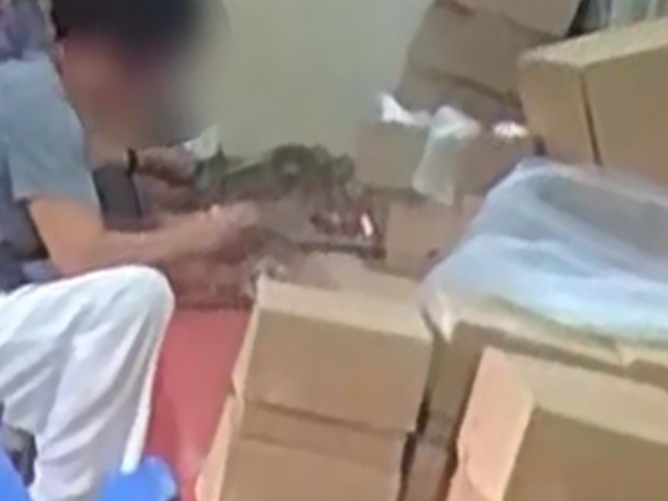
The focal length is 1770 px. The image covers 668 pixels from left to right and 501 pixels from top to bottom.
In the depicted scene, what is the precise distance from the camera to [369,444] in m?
1.268

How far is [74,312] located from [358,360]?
1.057 meters

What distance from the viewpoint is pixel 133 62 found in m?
2.433

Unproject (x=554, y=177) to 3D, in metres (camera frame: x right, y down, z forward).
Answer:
(0.176, -0.058, 1.478)

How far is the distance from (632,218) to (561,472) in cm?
43.9

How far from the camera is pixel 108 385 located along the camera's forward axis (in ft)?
7.381

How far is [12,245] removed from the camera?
233.7cm

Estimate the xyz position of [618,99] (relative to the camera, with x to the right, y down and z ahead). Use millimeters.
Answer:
(265, -141, 1736)

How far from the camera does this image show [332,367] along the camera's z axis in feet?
4.122

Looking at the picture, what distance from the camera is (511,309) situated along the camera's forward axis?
1342 millimetres

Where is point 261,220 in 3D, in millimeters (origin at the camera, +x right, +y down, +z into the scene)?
(-99, -40, 2436)

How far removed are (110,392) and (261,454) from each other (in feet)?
3.303

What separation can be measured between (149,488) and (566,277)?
37.5 centimetres

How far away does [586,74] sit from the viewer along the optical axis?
1.718 metres

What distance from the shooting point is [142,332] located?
7.411ft

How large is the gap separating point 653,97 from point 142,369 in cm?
84.0

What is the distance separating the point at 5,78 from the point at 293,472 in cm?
120.7

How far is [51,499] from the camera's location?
224.3 cm
